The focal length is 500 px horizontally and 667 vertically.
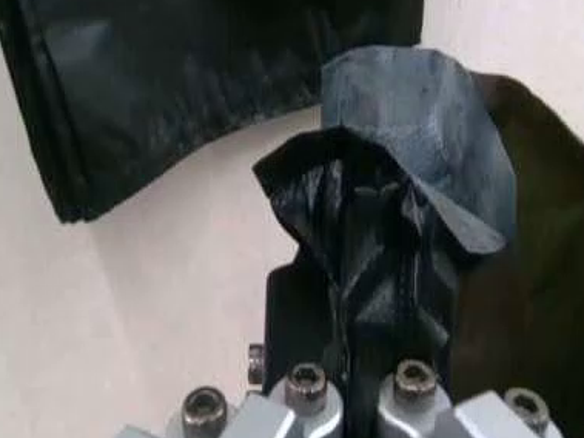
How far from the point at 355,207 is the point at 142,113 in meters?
0.246

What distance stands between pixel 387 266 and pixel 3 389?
42.2 cm

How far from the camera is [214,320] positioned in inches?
18.54

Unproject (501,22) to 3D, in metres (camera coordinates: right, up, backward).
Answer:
(0.191, 0.134, -0.465)

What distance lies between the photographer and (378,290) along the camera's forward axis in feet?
0.383

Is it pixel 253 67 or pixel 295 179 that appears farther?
pixel 253 67

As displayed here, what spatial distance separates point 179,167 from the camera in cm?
41.4

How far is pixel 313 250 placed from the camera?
126 millimetres

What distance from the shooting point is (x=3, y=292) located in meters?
0.397

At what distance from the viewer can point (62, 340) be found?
0.427m

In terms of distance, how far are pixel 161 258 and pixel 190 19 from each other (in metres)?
0.162

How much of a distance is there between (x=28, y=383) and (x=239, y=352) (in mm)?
190

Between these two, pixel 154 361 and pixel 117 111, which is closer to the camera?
pixel 117 111

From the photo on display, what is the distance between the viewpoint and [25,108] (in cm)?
28.4

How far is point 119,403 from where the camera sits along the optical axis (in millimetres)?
466

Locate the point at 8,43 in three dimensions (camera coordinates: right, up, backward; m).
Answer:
(-0.155, 0.071, -0.272)

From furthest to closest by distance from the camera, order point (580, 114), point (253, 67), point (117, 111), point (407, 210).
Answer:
point (580, 114), point (253, 67), point (117, 111), point (407, 210)
